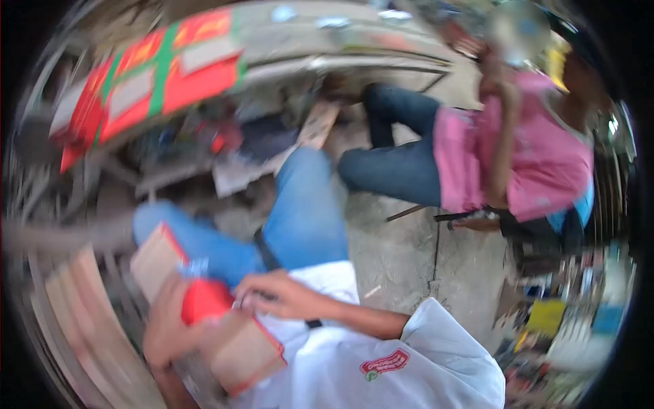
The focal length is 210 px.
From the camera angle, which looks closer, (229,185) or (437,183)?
(437,183)

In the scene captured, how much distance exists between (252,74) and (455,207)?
66.8 centimetres

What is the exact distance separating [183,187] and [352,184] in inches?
35.12

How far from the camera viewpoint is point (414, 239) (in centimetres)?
115.6

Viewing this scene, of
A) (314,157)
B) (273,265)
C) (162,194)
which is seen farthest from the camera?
(162,194)

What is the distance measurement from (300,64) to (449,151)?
466mm

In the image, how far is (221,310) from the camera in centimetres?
22.7

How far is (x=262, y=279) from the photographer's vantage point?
9.88 inches

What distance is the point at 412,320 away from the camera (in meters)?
0.31

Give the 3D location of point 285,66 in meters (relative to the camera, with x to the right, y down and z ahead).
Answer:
(-0.089, -0.344, 0.413)

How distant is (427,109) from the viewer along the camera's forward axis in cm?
60.6

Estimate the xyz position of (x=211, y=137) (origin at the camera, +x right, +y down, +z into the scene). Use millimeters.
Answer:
(-367, -241, 595)

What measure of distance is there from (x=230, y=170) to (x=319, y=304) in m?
0.53

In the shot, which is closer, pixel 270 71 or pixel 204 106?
pixel 270 71

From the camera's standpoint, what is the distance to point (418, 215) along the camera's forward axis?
3.820 ft

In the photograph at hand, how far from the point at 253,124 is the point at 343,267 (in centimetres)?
55.0

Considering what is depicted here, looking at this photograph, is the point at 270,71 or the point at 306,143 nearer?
the point at 270,71

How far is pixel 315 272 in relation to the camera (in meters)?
0.38

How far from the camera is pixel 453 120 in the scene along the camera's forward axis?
506 mm

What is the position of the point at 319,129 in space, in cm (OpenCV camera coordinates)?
(-1.2, -29.7, 73.1)

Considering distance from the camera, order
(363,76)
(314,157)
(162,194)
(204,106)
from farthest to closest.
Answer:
(162,194) > (363,76) > (204,106) > (314,157)

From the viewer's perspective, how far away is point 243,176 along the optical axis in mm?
638

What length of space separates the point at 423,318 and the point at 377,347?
9.8 cm
